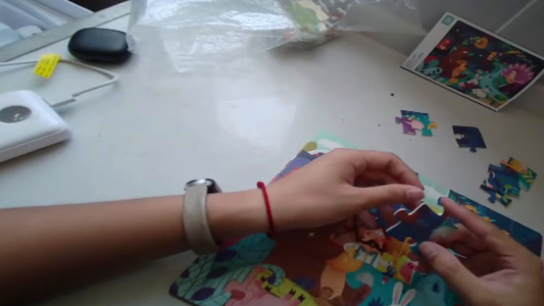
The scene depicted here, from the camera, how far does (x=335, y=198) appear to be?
0.798 feet

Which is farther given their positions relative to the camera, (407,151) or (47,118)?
(407,151)

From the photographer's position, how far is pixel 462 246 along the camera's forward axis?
275 millimetres

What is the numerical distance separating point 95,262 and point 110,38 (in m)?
0.293

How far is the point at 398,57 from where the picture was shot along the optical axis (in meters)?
0.456

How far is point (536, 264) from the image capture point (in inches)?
8.67

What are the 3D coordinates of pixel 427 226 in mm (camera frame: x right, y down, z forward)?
(127, 82, 254)

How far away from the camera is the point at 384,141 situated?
0.377 meters

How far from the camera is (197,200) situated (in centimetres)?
25.0

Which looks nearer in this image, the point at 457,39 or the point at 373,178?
the point at 373,178

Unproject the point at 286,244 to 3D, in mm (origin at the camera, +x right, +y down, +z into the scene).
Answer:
(17, 108, 315)

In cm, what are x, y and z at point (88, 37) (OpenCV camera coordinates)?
(-19.1, -16.6, 38.3)

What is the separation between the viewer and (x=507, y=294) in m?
0.213

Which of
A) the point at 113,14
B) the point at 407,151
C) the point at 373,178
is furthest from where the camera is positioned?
the point at 113,14

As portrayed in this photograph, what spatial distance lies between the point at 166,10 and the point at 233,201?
0.867ft

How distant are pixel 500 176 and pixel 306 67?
0.325 m

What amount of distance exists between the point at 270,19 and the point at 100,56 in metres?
0.189

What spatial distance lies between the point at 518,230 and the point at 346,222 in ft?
0.698

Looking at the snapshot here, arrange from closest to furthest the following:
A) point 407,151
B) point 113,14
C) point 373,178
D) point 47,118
point 373,178 → point 47,118 → point 407,151 → point 113,14

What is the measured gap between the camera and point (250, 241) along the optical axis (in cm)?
31.5

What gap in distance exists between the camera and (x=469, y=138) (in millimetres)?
392

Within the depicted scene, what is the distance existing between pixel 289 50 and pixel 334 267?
0.348m
